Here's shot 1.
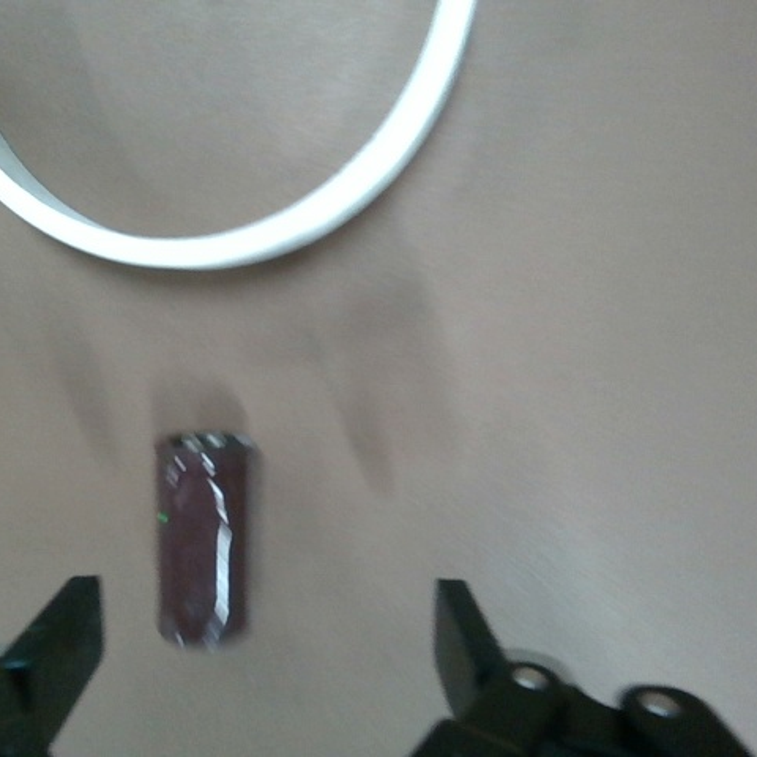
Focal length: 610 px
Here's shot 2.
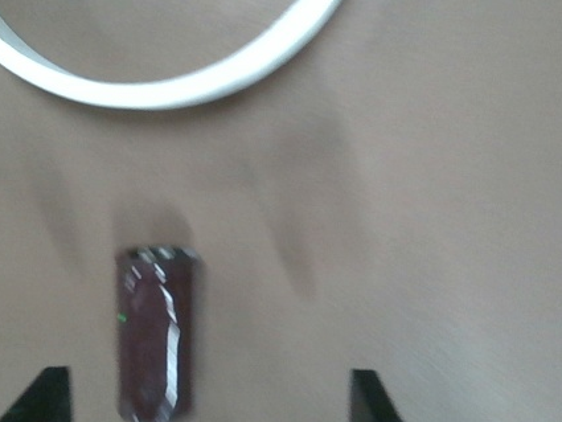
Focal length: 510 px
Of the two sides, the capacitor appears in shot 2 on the left.
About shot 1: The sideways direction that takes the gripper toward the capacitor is left.
